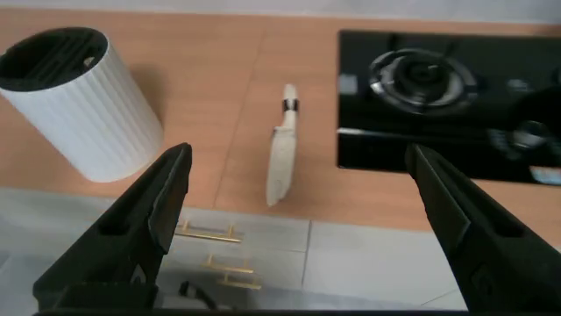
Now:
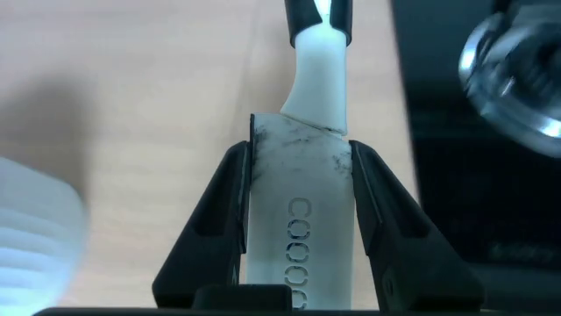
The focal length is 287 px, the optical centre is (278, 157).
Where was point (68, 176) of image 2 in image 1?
[154, 113]
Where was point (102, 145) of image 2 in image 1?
[172, 99]
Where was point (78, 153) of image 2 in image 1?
[159, 102]
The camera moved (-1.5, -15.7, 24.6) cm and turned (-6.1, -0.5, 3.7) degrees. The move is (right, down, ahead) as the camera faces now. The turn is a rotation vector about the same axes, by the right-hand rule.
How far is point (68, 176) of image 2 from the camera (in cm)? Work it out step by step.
Same point in image 1: (154, 113)
Lens distortion: small
Without the rotation = (154, 113) rotated by (6.1, 0.5, -3.7) degrees = (151, 90)
Parallax in y = 90 − 176 = -86 px
Pixels from centre = 90 − 157 = -67 px
Depth = (focal length × move down − pixels from centre × move ahead) / parallax = (287 × (-15.7) − (-67) × 24.6) / (-86) = (-4505.9 − (-1648.2)) / (-86) = -2857.7 / (-86) = 33.2 cm
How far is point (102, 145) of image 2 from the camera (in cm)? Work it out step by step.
Same point in image 1: (172, 99)
Lens distortion: small
Without the rotation = (172, 99) rotated by (6.1, 0.5, -3.7) degrees = (167, 74)
Parallax in y = 74 − 145 = -71 px
Pixels from centre = 74 − 157 = -83 px
Depth = (focal length × move down − pixels from centre × move ahead) / parallax = (287 × (-15.7) − (-83) × 24.6) / (-71) = (-4505.9 − (-2041.8)) / (-71) = -2464.1 / (-71) = 34.7 cm
